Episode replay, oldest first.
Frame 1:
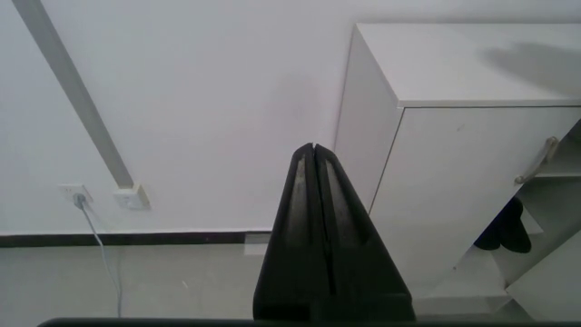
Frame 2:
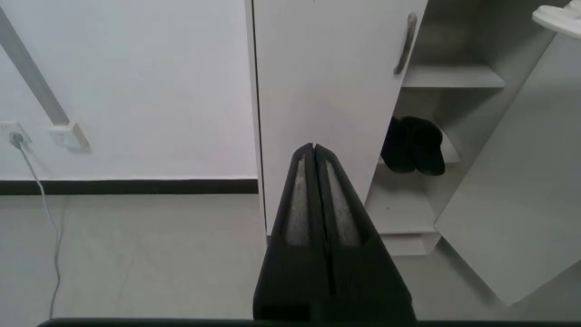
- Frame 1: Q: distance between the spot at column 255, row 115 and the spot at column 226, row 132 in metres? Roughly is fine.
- 0.08 m
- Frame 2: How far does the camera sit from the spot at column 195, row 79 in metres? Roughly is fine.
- 0.74 m
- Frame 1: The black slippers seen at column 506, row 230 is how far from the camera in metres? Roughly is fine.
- 0.67 m
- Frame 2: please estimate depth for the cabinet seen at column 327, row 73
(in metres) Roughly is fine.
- 0.45 m
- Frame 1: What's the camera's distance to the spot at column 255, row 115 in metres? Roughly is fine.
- 0.65 m
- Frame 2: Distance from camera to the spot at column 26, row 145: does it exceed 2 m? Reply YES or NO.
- NO
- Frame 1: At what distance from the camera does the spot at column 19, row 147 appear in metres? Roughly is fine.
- 0.69 m
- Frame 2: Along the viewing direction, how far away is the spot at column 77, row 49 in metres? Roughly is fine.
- 0.67 m
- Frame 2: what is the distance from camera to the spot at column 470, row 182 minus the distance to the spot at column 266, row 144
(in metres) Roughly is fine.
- 0.11 m
